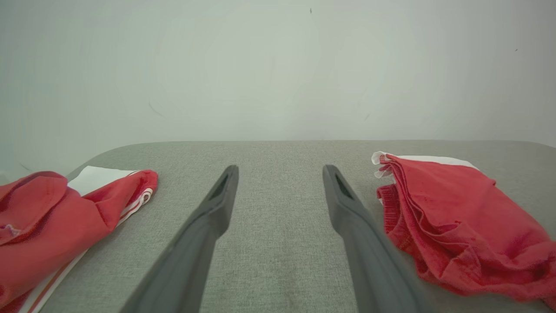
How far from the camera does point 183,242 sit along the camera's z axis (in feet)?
0.21

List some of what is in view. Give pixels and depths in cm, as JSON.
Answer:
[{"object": "garment", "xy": [451, 217], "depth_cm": 16.3}]

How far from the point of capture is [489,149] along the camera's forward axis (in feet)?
1.29

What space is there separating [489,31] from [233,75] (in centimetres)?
62.7

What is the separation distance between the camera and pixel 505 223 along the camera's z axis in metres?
0.17

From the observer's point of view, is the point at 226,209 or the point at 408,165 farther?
the point at 408,165

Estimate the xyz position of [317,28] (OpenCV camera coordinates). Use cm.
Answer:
(9.2, -26.7, 46.7)

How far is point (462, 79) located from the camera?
0.53m

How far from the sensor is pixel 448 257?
0.14m

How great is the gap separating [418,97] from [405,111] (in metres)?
0.05

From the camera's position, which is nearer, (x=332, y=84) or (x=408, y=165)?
(x=408, y=165)

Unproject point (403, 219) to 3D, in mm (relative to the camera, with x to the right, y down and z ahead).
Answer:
(109, 60, 178)

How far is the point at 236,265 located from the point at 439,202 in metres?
0.18

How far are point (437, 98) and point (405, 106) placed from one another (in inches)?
3.49

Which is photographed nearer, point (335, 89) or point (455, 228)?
point (455, 228)

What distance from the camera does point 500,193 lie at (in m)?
0.20

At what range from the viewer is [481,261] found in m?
0.14

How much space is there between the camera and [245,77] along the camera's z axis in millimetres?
507
